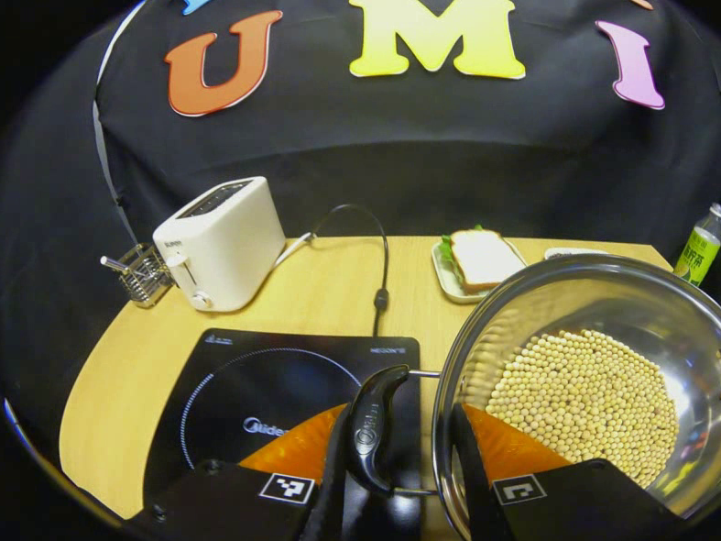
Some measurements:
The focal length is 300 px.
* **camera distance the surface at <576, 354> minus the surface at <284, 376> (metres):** -0.075
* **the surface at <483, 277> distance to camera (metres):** 0.352
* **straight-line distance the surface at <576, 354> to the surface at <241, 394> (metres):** 0.295
